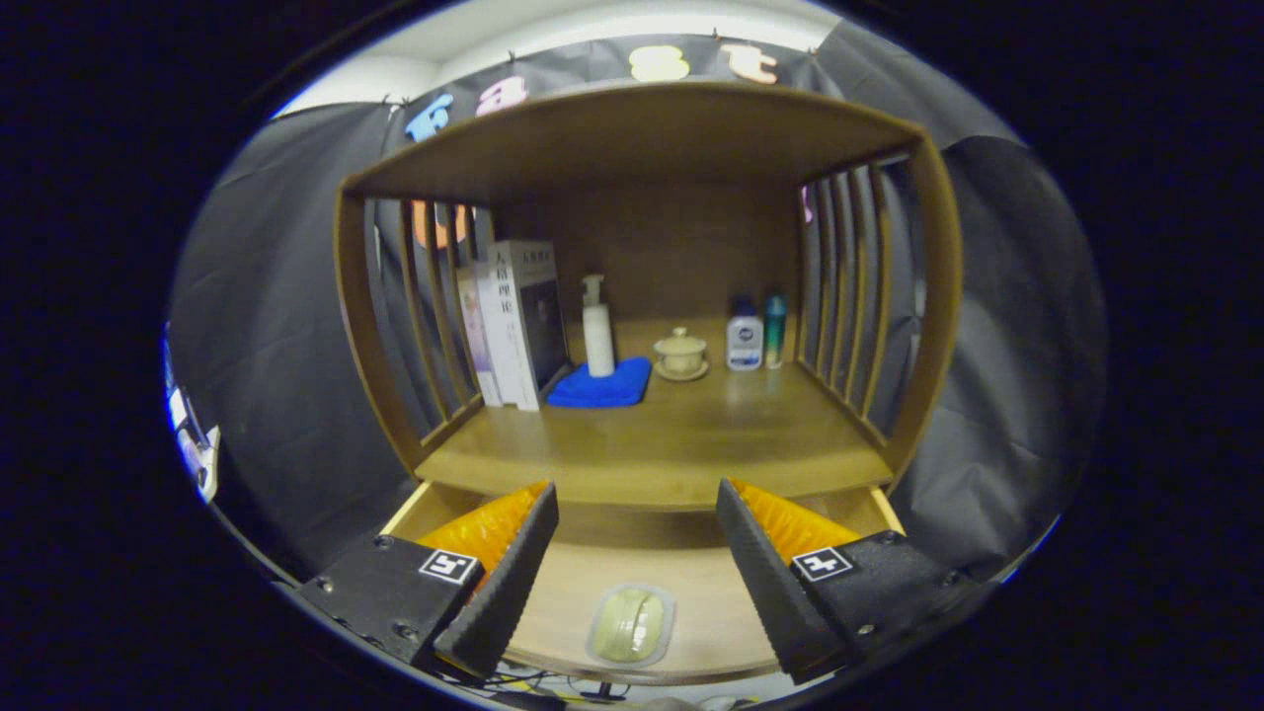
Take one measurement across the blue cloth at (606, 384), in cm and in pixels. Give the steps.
Physical size ~ 14.5 cm
Endpoints: (552, 391), (648, 379)
Size in the image = sqrt((648 - 552)**2 + (391 - 379)**2) = 97 px
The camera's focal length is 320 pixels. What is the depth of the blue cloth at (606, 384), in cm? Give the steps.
Depth = focal length * physical size / size in the image = 320 * 14.5 / 97 = 47.8 cm
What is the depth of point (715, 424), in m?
0.383
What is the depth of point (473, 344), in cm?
42.2
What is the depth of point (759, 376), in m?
0.505
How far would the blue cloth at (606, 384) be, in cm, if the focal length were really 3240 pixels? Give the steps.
Depth = focal length * physical size / size in the image = 3240 * 14.5 / 97 = 484.3 cm
